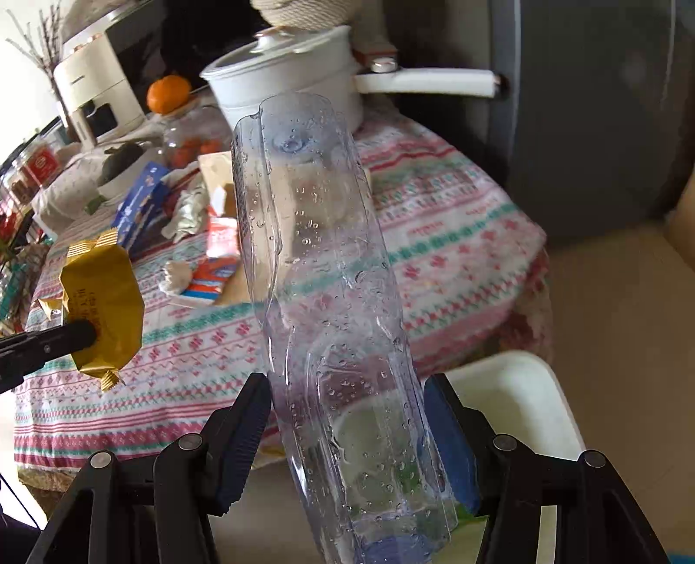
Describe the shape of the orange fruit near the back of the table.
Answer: The orange fruit is round.
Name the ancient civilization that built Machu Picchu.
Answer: The Inca
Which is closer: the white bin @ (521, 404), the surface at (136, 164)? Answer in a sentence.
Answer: In the depth comparison of the white bin @ (521, 404) and the surface at (136, 164), the closer one is the white bin @ (521, 404).
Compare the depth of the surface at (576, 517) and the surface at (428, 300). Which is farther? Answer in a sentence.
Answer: Of the surface at (576, 517) and the surface at (428, 300), the one with the larger depth is the surface at (428, 300).
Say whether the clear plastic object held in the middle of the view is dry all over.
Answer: No, it has water droplets on it.
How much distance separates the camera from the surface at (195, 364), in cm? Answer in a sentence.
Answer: The range from the camera to the surface at (195, 364) is 29.2 cm.
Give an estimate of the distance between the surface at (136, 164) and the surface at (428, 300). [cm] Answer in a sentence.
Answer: The vector from the surface at (136, 164) to the surface at (428, 300) has a length of 56.4 cm.
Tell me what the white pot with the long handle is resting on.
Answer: The white pot is on a table covered with a patterned cloth.
